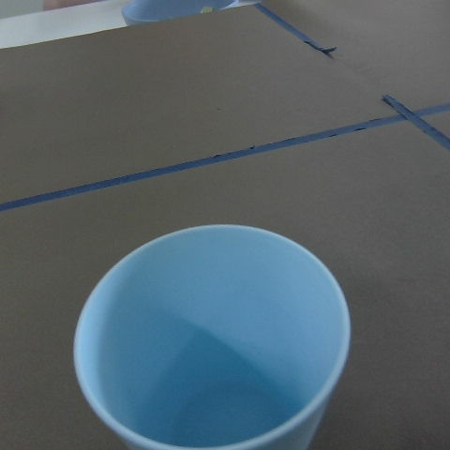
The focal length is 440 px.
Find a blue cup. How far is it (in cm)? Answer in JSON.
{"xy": [213, 337], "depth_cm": 17.7}
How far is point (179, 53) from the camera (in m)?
0.526
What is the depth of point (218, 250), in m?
0.156
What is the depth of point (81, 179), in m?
0.339
